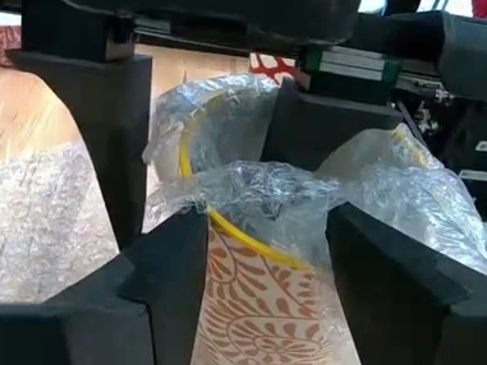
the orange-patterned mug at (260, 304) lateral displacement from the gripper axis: 0.2 cm left
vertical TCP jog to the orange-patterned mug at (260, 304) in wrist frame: 2.4 cm down
